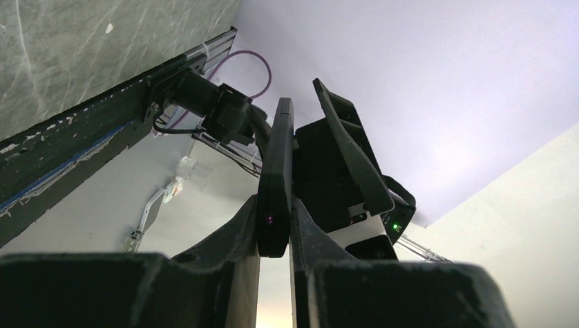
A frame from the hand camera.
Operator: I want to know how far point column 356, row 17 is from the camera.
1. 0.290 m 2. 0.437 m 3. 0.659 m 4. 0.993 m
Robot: 3
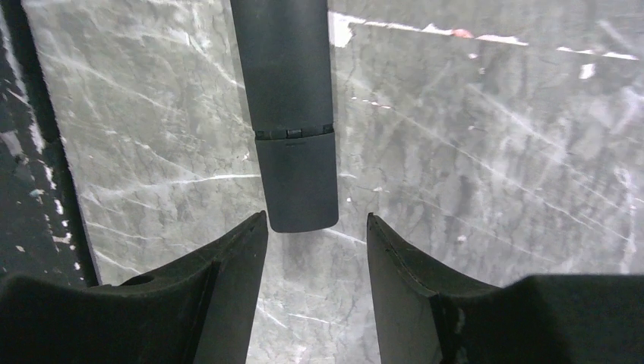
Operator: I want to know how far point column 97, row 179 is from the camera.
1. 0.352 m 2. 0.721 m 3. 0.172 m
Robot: 3
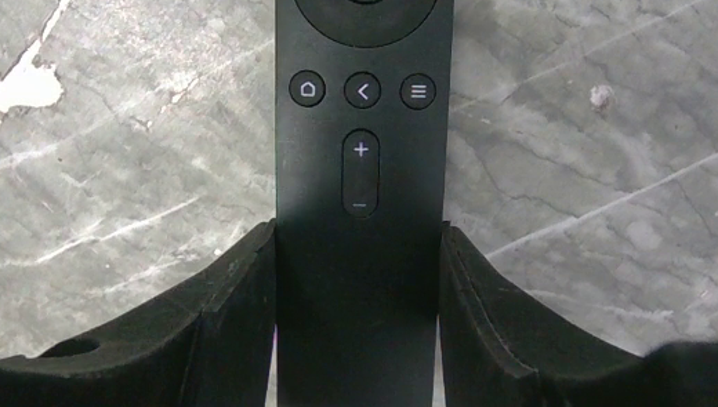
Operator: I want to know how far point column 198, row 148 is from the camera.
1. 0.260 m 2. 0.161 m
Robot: 2
